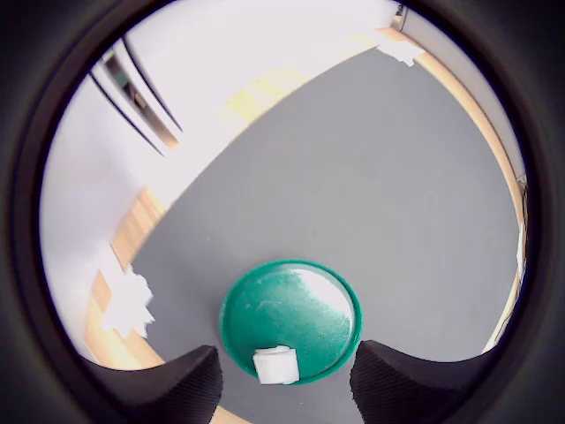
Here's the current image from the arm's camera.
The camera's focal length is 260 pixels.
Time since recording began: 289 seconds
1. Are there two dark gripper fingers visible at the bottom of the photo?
Yes, two dark gripper fingers are visible at the bottom.
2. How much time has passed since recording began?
289 seconds
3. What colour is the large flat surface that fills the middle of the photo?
The large flat surface is grey.
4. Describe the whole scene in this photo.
A round fisheye view looks down on a grey surface with light wooden edging. A green round dish-like object with a small white block on it sits between two dark gripper fingers. Pale areas and some white scraps can be seen around the edges.
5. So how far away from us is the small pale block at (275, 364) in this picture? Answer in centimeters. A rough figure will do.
12
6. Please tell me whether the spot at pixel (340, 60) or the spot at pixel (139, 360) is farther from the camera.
spot at pixel (340, 60)
